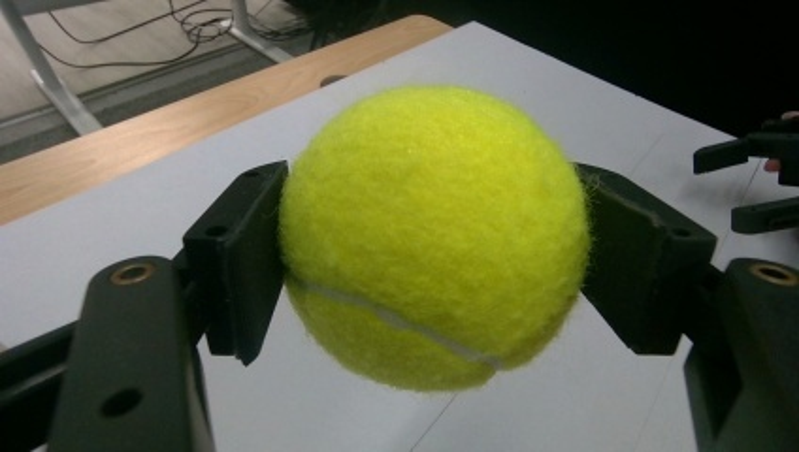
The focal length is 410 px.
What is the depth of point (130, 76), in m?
1.659
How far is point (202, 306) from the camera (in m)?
0.079
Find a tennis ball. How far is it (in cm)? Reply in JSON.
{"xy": [434, 221], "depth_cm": 7.6}
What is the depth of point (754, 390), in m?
0.055
